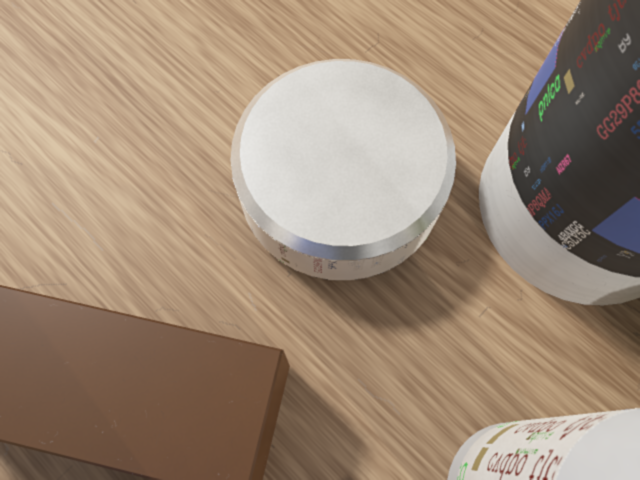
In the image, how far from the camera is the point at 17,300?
18.6cm

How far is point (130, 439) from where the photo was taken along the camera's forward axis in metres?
0.172

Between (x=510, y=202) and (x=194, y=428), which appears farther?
(x=510, y=202)

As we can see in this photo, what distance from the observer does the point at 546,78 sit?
17.3cm

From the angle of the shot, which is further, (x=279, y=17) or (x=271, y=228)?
(x=279, y=17)

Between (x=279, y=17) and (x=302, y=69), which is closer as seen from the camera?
(x=302, y=69)

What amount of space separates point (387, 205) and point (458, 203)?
52mm

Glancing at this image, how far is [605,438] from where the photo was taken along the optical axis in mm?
109

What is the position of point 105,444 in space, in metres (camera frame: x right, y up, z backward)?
(-0.064, -0.061, -0.171)

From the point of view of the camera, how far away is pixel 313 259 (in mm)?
206

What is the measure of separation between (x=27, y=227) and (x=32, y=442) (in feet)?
0.334

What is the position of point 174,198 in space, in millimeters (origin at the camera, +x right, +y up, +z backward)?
(-62, 18, -244)

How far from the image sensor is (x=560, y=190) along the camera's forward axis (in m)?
0.176

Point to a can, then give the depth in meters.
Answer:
(342, 168), 0.210 meters

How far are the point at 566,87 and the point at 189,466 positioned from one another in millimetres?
152

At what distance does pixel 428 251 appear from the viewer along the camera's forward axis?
236mm

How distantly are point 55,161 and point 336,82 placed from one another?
0.419 ft

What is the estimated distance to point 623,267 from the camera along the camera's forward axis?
186mm
